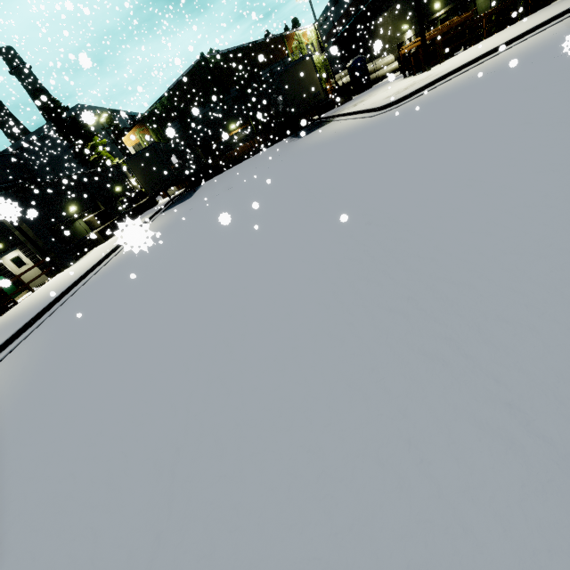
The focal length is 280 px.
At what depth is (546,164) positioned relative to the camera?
3701 mm

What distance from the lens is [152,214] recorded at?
2180 cm

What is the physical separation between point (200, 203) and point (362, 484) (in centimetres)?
1660

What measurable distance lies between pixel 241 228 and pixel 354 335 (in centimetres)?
583

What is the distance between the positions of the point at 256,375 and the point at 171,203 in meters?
25.6

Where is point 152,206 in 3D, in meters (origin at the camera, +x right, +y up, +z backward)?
(-13.00, 7.75, -28.02)

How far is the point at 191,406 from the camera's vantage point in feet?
9.87

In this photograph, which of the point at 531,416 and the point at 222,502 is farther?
the point at 222,502

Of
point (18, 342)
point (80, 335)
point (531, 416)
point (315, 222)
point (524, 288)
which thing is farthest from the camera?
point (18, 342)

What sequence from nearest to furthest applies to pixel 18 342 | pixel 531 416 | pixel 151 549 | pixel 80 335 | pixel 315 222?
1. pixel 531 416
2. pixel 151 549
3. pixel 315 222
4. pixel 80 335
5. pixel 18 342

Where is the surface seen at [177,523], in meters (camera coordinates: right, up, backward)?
(-0.78, -1.74, -2.08)

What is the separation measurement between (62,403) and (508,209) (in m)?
6.64

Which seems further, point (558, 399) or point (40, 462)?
point (40, 462)

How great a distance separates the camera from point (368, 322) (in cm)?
285

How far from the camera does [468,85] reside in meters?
9.72

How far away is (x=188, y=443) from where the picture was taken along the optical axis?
8.64 feet

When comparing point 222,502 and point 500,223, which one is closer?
point 222,502

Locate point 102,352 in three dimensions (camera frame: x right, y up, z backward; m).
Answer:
(-3.37, -1.24, -5.27)

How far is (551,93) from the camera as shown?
18.4ft

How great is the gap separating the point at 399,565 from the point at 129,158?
2436cm

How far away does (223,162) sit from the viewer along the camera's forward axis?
34.8m

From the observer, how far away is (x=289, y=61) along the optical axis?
3088 centimetres

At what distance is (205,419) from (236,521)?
3.34ft
